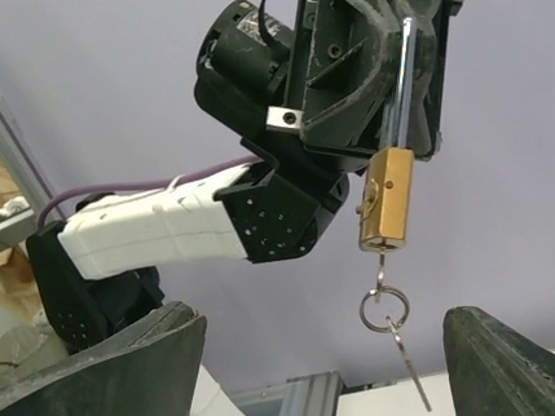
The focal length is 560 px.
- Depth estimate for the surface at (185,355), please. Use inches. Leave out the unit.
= 5
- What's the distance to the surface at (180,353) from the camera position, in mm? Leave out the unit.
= 131
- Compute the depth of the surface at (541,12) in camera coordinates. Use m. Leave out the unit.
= 0.61
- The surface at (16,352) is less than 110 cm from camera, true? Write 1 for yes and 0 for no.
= 0
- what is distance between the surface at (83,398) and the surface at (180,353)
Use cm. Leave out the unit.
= 5
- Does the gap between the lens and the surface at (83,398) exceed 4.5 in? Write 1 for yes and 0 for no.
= 0
